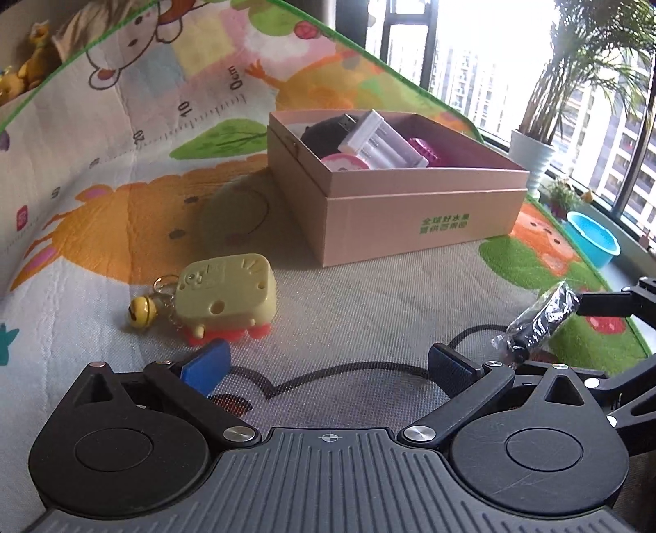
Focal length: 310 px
Tell me if the yellow toy at (228, 293) is farther away than point (522, 191).

No.

Tell me if point (499, 199) is farther away than point (297, 370).

Yes.

Tell me if point (413, 178) is farther away than point (502, 232).

No.

Tell me if point (293, 227) is farther away than point (144, 332).

Yes.

